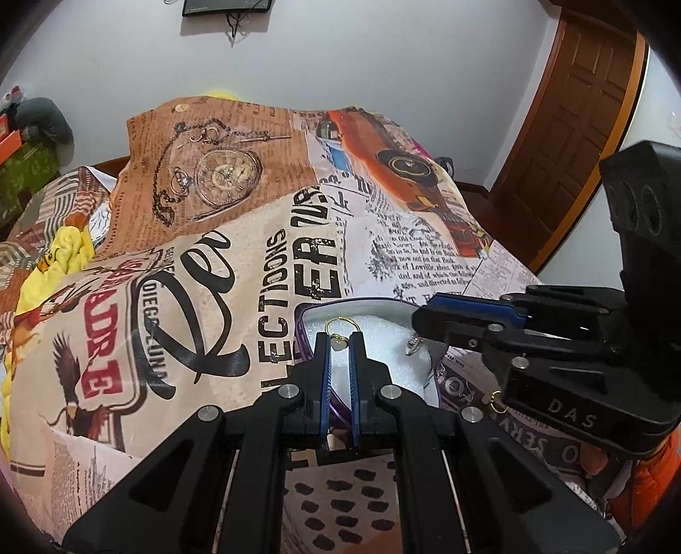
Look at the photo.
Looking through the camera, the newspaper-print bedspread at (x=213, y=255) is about 23 centimeters away.
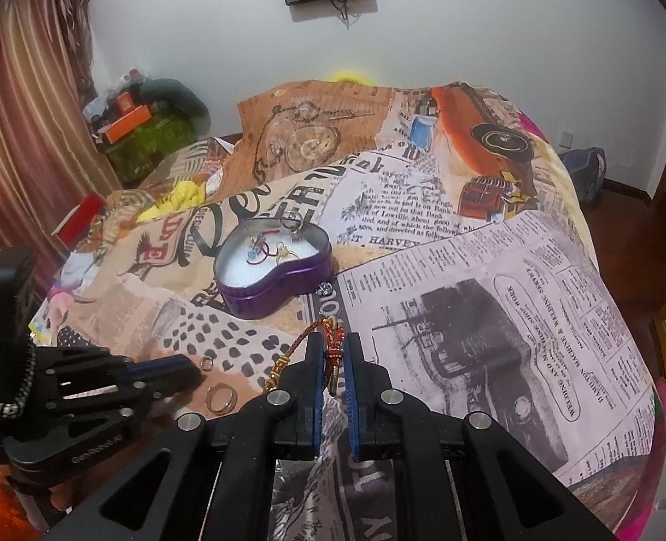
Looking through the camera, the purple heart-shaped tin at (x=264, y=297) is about 21 centimeters away.
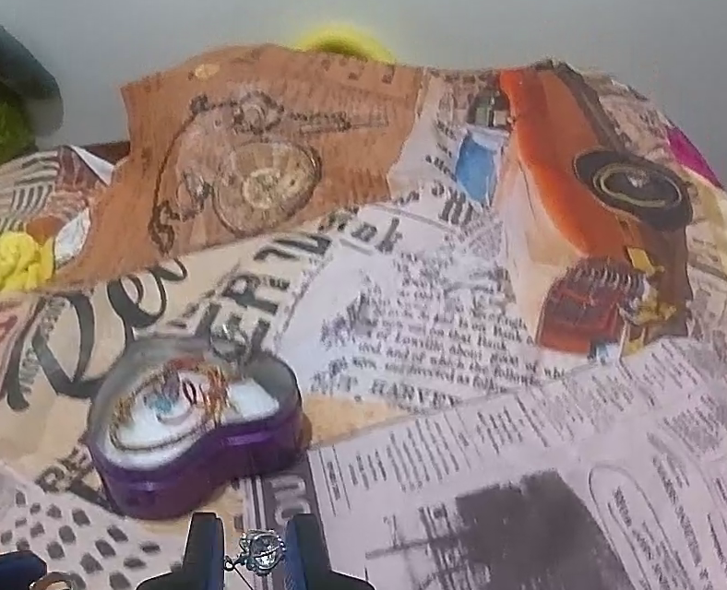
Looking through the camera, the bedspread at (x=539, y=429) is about 27 centimeters away.
